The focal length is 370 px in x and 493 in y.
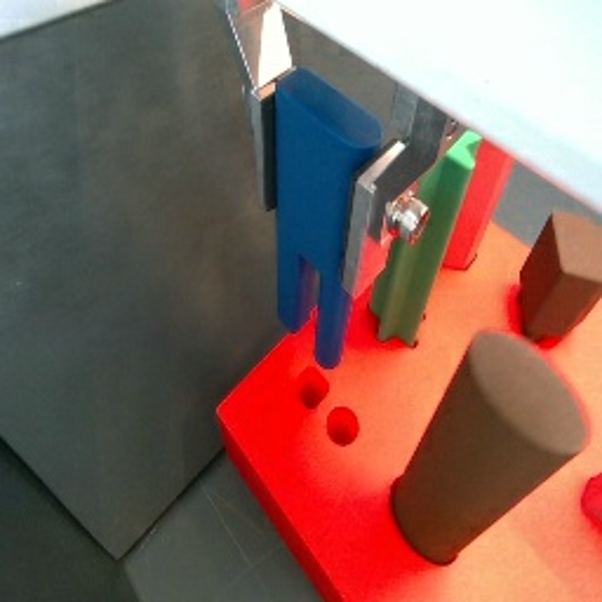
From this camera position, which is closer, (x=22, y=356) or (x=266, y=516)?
(x=22, y=356)

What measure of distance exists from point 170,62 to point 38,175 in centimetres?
9.0

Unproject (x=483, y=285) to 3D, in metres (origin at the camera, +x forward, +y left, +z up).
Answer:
(0.256, -0.132, 0.009)

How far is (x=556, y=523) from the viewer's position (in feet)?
0.593

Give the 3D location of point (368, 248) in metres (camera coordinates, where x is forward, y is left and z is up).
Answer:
(0.127, -0.026, 0.014)

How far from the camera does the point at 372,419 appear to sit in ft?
0.681

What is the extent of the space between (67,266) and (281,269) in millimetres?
117

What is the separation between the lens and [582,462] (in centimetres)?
19.6

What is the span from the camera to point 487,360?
0.352ft

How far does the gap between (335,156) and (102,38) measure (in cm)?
16.5

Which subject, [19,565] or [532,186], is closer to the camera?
[19,565]

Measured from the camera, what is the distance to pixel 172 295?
22.6 centimetres

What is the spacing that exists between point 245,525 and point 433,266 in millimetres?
159

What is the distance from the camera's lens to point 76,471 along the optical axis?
199mm

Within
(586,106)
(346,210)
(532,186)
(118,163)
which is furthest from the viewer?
(532,186)

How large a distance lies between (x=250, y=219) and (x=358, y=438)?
5.06 inches

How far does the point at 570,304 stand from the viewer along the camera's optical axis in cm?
20.6

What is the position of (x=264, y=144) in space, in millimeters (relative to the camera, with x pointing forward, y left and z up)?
(143, 12, 46)

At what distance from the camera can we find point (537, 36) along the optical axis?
2.46 inches

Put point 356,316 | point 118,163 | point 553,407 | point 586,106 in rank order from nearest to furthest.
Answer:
point 586,106 → point 553,407 → point 118,163 → point 356,316

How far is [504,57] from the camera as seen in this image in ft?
0.209

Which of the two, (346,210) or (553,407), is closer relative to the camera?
(553,407)

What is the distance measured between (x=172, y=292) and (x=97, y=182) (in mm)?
62
